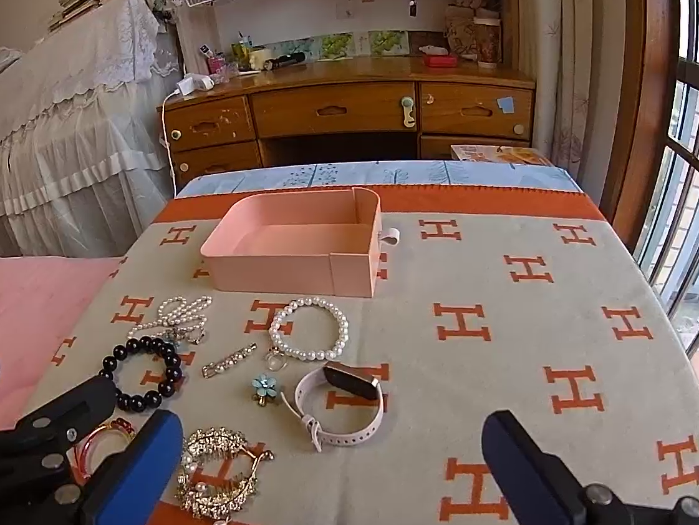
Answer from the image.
If y counts upward from the bottom of the image, does min(y of the wooden dresser, y of the white watch) equal the y of the wooden dresser?

no

For the white watch and the wooden dresser to be equally far from the camera by moving only the wooden dresser, should the wooden dresser go toward the camera or away from the camera?

toward the camera

